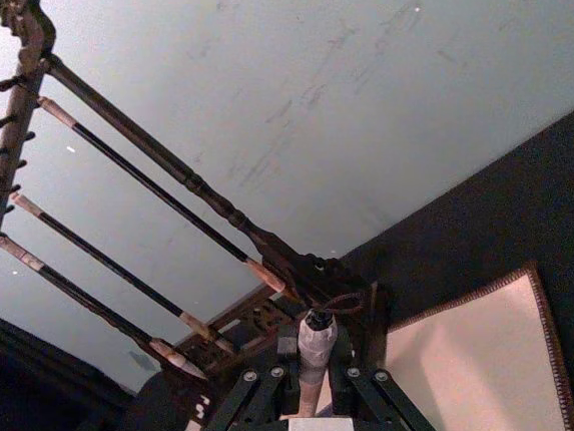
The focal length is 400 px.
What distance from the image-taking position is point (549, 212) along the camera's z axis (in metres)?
0.28

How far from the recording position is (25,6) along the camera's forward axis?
236 millimetres

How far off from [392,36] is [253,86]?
14.3 centimetres

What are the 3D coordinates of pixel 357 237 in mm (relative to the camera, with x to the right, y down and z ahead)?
(88, 27, 492)

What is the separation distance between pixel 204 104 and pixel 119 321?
0.25m

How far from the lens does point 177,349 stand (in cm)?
44.7

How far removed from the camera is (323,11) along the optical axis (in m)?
0.34

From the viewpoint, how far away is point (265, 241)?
0.982 ft

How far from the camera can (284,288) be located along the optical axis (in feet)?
1.02

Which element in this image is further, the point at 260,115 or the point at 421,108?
the point at 260,115

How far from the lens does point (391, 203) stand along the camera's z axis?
1.465 feet

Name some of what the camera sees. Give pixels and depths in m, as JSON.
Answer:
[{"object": "handle", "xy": [315, 349], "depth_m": 0.145}]

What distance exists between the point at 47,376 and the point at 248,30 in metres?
0.99

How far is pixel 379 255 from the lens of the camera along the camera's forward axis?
43.6 centimetres

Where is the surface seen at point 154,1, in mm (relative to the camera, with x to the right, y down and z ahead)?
(-126, -205, 375)

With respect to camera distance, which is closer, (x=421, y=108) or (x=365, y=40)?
(x=365, y=40)

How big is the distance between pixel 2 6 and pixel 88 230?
45.0cm
